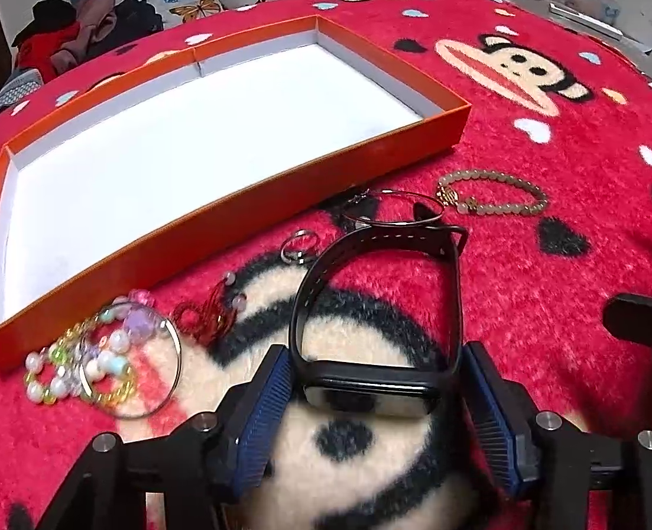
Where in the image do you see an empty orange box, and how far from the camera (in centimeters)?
[399,146], 18.7 centimeters

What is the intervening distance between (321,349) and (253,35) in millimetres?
289

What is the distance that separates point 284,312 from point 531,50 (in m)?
0.42

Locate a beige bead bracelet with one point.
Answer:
(494, 199)

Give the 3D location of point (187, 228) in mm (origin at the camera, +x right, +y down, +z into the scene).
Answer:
(-62, -16, 152)

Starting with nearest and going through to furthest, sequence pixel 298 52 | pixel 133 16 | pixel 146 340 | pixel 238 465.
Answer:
1. pixel 238 465
2. pixel 146 340
3. pixel 298 52
4. pixel 133 16

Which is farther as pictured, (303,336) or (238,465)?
(303,336)

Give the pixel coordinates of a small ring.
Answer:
[296,249]

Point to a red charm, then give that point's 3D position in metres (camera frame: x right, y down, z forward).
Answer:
(210,312), at (-0.054, 0.022, 0.162)

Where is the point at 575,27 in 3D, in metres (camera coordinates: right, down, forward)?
(0.451, -0.450, 0.450)

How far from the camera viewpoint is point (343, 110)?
9.63 inches

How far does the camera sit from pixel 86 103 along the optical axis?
244mm

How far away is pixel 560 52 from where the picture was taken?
34.1 centimetres

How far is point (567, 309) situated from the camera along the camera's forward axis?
151 mm

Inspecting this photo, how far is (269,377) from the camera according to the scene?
10.4 cm

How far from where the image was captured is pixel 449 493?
0.11 meters

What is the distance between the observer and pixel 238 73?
28.7 centimetres

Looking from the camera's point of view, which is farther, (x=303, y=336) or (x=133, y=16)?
(x=133, y=16)

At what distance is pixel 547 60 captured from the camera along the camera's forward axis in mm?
322

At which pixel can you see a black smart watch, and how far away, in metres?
(370, 388), 0.108 metres

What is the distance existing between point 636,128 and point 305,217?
34.7 centimetres

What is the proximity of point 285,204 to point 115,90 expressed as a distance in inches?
8.72
